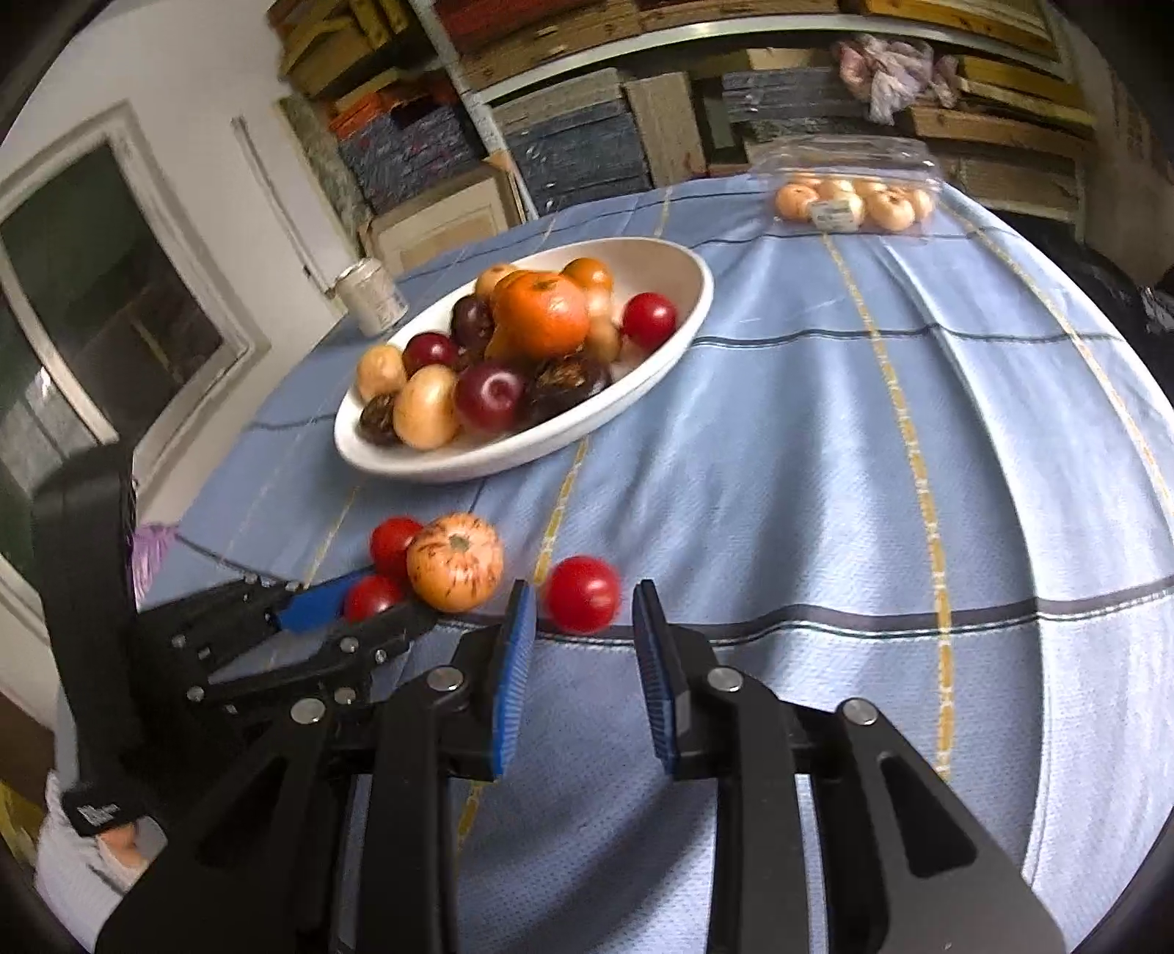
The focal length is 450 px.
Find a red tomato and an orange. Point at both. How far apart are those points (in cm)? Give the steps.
Red tomato: at (580, 588), depth ~ 14.3 cm
Orange: at (540, 310), depth ~ 19.7 cm
Difference in the image plane ~ 11.5 cm
Depth difference = 19.7 - 14.3 = 5.4 cm
Straight-line distance = sqrt(difference in the image plane**2 + depth difference**2) = sqrt(11.5**2 + 5.4**2) = 12.7 cm
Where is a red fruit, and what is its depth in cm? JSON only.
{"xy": [650, 316], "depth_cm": 21.9}
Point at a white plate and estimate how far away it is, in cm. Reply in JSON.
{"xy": [670, 269], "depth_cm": 26.9}
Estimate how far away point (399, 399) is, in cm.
22.6
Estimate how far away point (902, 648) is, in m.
0.11
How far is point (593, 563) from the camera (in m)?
0.15
